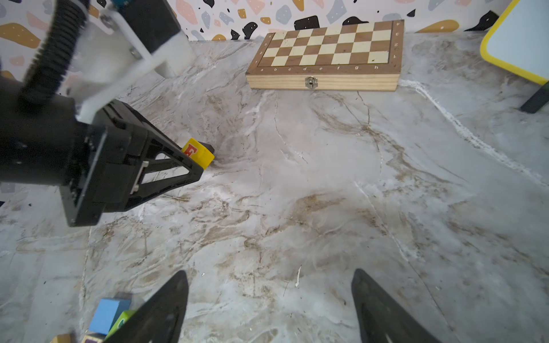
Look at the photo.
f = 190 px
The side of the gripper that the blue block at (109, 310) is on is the left.
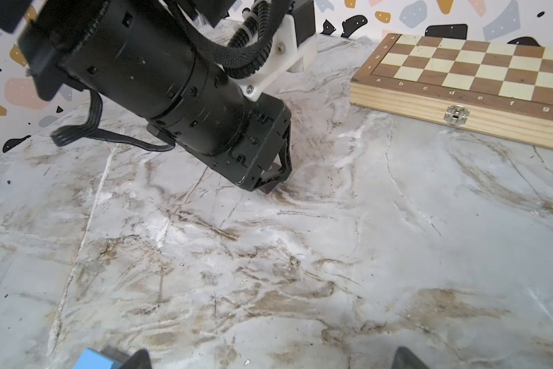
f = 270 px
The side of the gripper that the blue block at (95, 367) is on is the left.
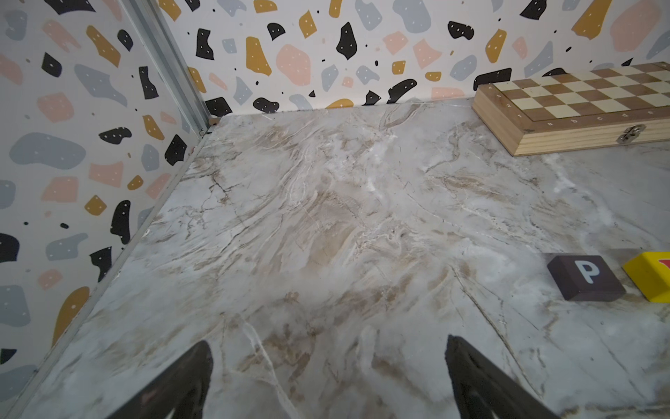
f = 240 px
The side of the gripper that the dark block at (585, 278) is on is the right.
